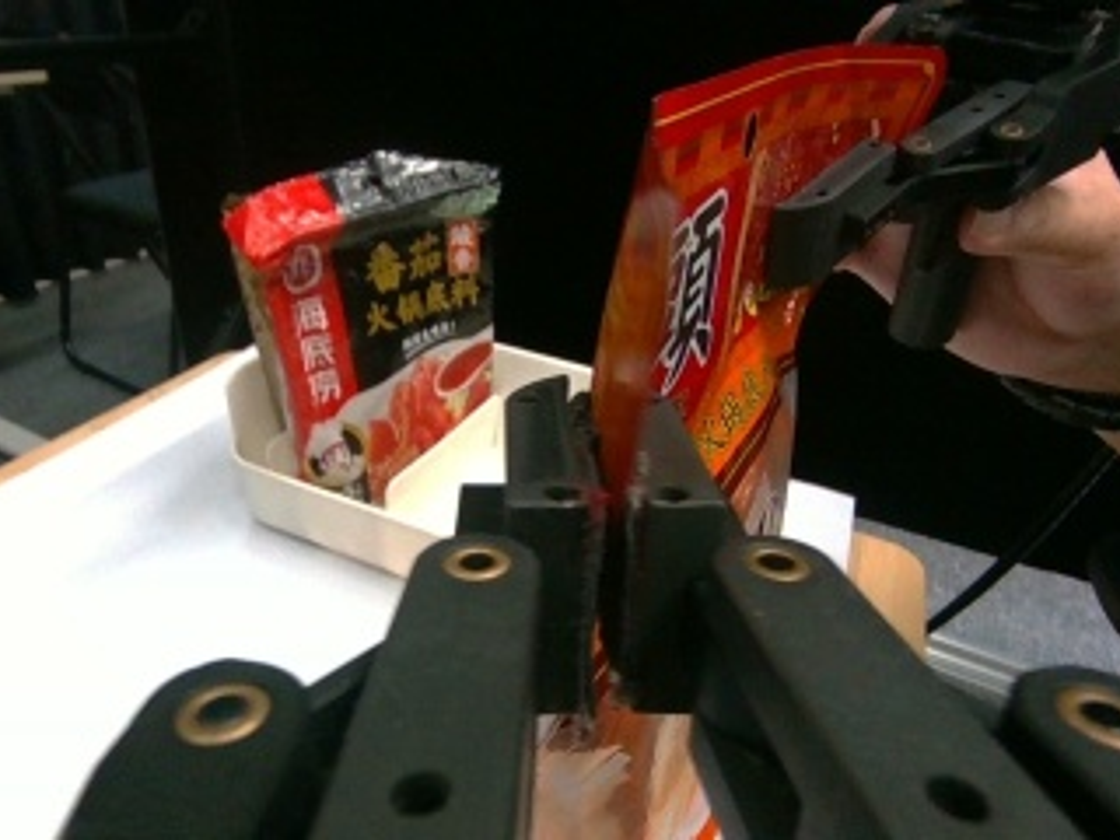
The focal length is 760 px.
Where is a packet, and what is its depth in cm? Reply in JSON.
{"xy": [358, 239], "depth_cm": 38.6}
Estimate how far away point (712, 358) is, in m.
0.167
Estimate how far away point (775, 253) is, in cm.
18.4
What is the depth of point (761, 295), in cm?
18.6
